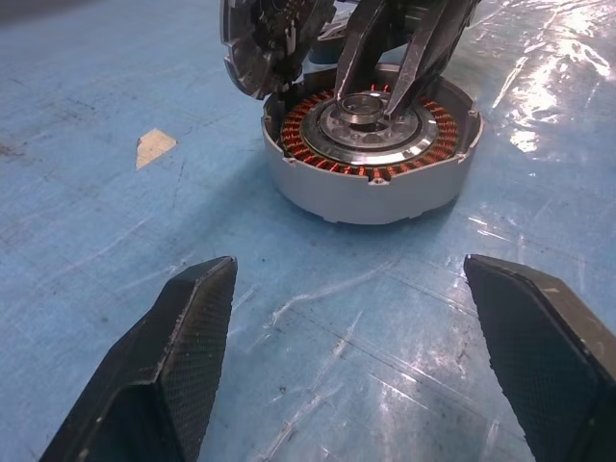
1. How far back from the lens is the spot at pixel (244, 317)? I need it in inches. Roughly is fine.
It's 5 in away.
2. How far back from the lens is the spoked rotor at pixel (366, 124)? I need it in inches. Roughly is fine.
It's 6 in away.
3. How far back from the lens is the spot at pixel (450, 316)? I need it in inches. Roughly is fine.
It's 5 in away.
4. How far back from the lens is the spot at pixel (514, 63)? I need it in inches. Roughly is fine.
It's 11 in away.
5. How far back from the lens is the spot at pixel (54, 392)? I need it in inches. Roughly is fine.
It's 5 in away.
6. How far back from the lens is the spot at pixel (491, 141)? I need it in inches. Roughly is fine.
It's 8 in away.
